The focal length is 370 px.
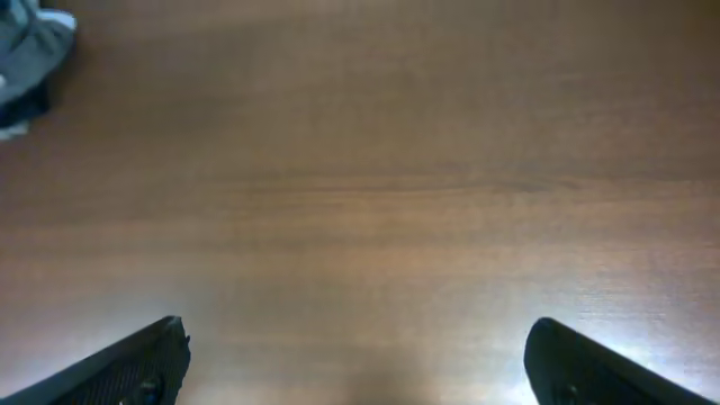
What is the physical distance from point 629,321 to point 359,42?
0.47 metres

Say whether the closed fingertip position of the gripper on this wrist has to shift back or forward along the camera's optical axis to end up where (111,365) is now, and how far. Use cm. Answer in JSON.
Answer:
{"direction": "back", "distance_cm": 2.8}

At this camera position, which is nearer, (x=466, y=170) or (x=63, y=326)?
(x=466, y=170)

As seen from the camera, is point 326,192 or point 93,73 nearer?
point 326,192

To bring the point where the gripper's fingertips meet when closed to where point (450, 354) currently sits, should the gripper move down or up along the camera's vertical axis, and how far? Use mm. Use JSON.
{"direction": "down", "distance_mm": 147}

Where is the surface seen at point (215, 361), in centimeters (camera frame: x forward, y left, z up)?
(47.2, 18.4, -20.9)

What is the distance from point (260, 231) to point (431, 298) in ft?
0.77

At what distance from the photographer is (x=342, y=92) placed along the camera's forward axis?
19.39 inches

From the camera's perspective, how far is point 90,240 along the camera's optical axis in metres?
0.52

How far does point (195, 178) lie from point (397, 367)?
0.37 metres

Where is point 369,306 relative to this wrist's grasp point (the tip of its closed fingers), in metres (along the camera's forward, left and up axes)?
(0.357, -0.016, -0.095)

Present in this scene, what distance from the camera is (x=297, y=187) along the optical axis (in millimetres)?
485

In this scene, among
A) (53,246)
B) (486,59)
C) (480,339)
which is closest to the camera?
(480,339)

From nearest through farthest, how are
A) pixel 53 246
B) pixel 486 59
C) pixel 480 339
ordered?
pixel 480 339 → pixel 486 59 → pixel 53 246

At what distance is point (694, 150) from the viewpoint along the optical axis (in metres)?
0.42

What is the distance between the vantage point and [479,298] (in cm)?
43.3

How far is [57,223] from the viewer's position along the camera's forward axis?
535 mm

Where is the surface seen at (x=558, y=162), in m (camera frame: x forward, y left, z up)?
(0.439, -0.244, 0.047)

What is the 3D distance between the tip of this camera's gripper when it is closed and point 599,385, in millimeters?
53

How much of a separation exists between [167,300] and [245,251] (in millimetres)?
131

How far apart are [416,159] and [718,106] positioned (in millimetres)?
351

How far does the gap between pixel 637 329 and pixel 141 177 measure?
0.66 metres

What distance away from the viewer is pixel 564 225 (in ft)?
1.41

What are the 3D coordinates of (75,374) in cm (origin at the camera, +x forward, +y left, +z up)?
(6.1, 4.8, -2.9)

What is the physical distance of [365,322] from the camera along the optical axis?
0.45 metres

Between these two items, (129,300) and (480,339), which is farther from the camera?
(129,300)

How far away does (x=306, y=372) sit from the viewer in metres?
0.45
